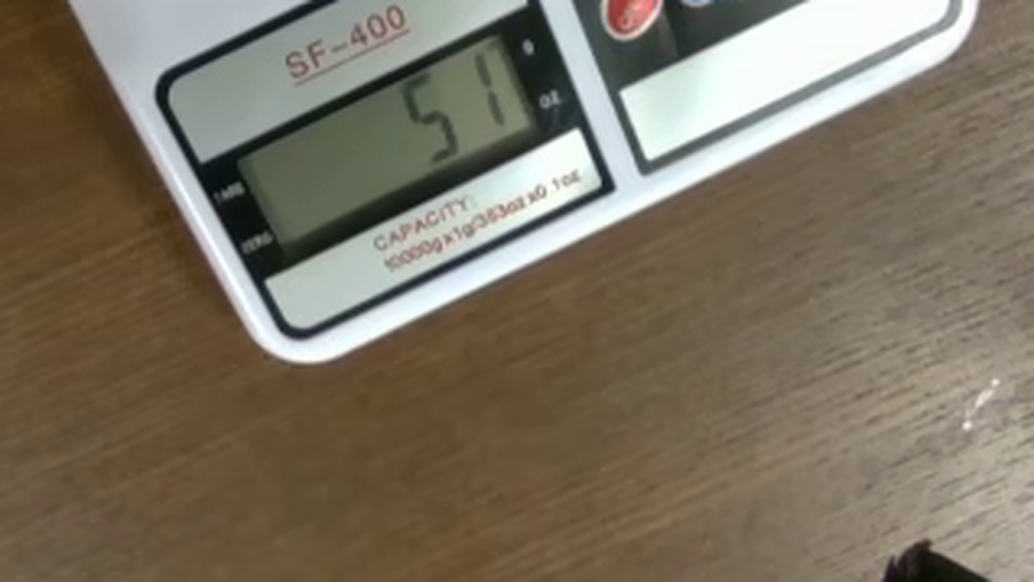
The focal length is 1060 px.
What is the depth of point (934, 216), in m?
0.221
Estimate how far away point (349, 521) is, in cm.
22.1
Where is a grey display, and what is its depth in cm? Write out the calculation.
Pixel: (440, 115)
Edge pixels: (261, 203), (516, 81)
Span in pixels = sqrt((516 - 261)^2 + (203 - 81)^2) = 283 px
Real span ≈ 5.1 cm
Distance from the camera = focal length * real span / span in pixels = 1060 * 5.1 / 283 = 19.1 cm
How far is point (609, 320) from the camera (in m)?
0.218
